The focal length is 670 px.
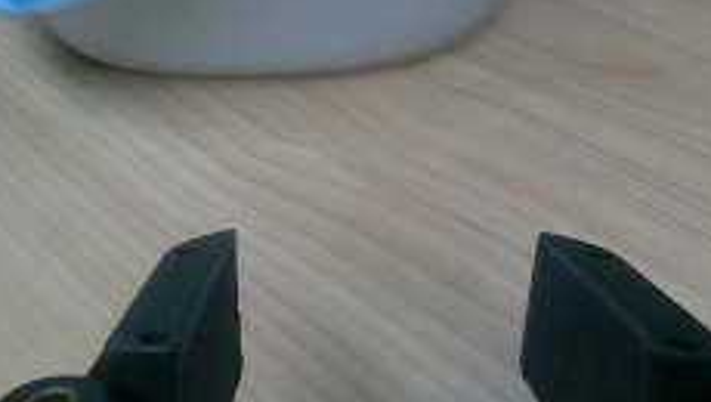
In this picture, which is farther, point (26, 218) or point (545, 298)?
point (26, 218)

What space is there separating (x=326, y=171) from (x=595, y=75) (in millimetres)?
93

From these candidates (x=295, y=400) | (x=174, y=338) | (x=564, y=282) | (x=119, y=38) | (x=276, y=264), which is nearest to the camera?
(x=174, y=338)

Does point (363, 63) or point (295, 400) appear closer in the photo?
point (295, 400)

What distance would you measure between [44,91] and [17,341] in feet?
0.34

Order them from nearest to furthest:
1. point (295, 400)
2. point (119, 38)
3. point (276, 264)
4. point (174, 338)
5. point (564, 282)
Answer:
1. point (174, 338)
2. point (564, 282)
3. point (295, 400)
4. point (276, 264)
5. point (119, 38)

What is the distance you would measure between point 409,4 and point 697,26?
0.10 meters

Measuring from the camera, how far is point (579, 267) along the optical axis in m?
0.09

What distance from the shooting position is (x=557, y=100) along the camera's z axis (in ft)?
0.72

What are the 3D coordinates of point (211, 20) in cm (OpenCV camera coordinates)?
(-4.5, -5.6, 21.3)

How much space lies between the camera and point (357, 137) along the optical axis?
21.5 centimetres

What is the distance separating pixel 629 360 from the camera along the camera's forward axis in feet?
0.25

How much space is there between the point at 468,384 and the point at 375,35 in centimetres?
11.6

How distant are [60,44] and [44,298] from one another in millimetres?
119

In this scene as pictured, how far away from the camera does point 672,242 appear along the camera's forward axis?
7.14 inches

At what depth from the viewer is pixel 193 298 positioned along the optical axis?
3.16 inches

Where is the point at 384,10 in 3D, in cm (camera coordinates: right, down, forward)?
(0.9, -5.8, 21.4)

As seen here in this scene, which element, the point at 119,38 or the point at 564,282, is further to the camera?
the point at 119,38

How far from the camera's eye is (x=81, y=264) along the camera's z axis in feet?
0.63

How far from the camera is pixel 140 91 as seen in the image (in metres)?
0.24

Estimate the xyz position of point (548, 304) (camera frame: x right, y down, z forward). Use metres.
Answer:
(0.028, 0.015, 0.097)

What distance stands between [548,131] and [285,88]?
0.09 m

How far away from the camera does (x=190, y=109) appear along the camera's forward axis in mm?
230
